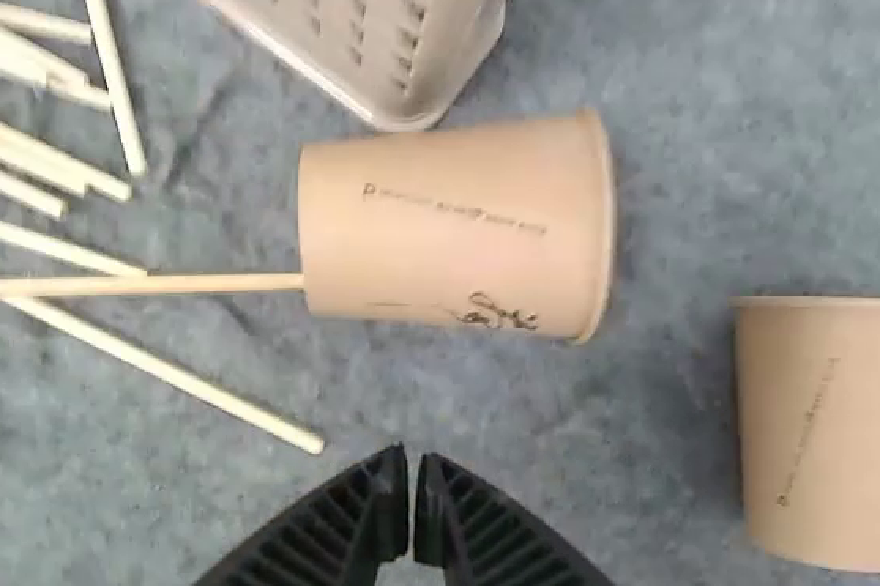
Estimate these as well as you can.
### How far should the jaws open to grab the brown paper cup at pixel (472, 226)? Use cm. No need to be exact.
6 centimetres.

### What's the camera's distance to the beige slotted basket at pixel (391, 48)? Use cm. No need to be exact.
20 centimetres.

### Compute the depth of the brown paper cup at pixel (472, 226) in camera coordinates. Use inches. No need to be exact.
8 inches.

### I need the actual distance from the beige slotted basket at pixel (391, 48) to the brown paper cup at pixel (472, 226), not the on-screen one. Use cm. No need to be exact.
6 centimetres.

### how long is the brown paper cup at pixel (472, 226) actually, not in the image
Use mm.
85 millimetres.

